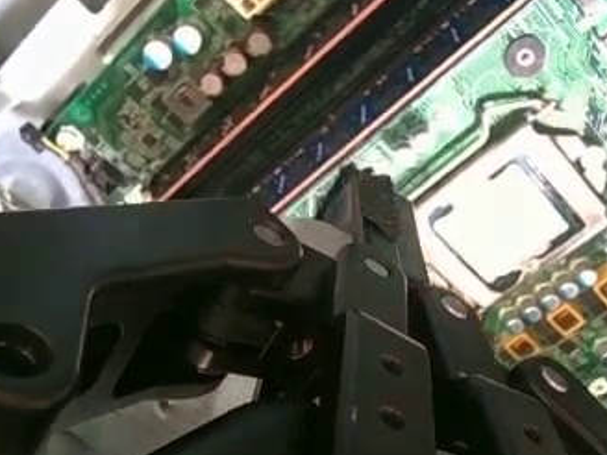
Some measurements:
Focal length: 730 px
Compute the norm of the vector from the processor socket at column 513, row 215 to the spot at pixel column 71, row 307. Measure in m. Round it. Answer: Estimated: 0.18 meters.
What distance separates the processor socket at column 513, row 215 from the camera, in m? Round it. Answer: The processor socket at column 513, row 215 sits about 0.23 meters away.
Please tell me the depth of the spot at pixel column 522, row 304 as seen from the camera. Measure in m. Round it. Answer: Close to 0.25 meters.
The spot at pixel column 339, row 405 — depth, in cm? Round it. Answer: Close to 8 centimeters.
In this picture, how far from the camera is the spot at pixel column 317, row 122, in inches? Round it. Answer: Close to 8 inches.
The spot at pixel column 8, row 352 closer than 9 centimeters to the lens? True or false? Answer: true
